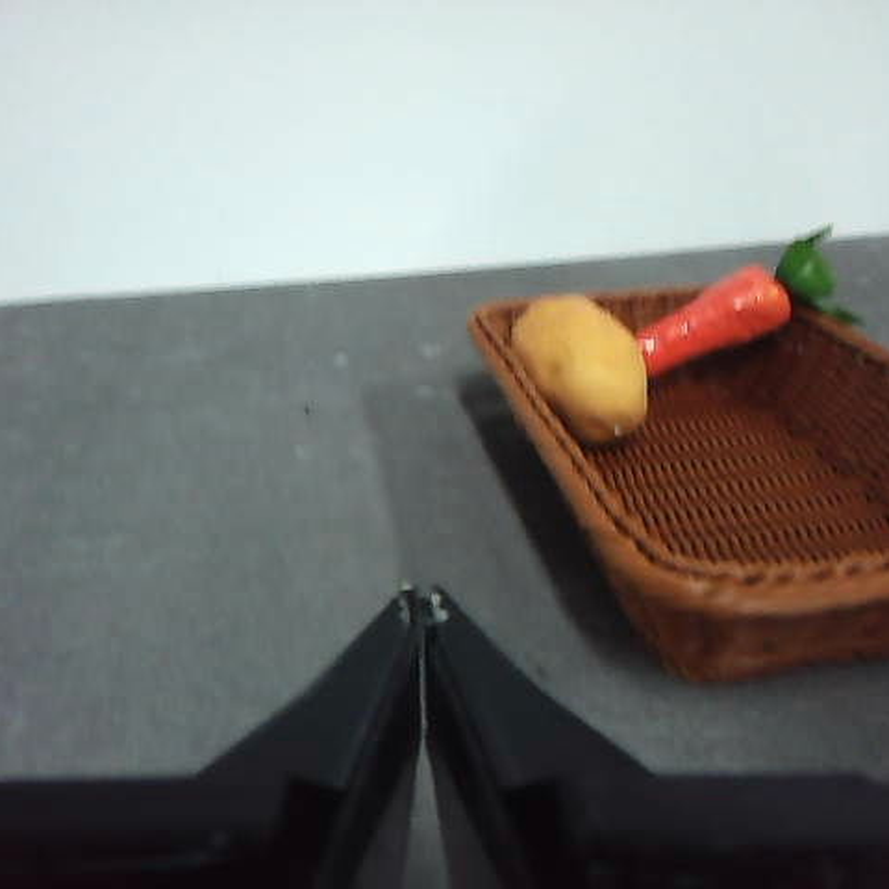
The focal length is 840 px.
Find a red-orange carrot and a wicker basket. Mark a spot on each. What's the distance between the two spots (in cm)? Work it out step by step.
Red-orange carrot: at (743, 306), depth ≈ 46.7 cm
Wicker basket: at (797, 510), depth ≈ 38.5 cm
Gap across the image ≈ 10.7 cm
Depth gap = 46.7 − 38.5 = 8.2 cm
Straight-line distance = √(gap across the image² + depth gap²) = √(10.7² + 8.2²) = 13.5 cm
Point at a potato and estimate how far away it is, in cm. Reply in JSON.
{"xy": [582, 356], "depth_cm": 41.2}
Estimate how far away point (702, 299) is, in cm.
48.3
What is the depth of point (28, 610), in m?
0.353
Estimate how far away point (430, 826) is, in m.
0.259
